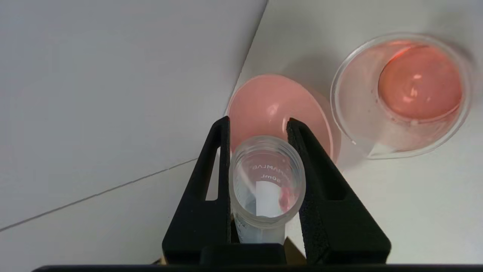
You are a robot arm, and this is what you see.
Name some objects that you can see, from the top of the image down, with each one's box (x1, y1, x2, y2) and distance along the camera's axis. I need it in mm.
- clear plastic beaker: [331, 33, 471, 159]; 246 mm
- pink cup: [227, 74, 336, 161]; 322 mm

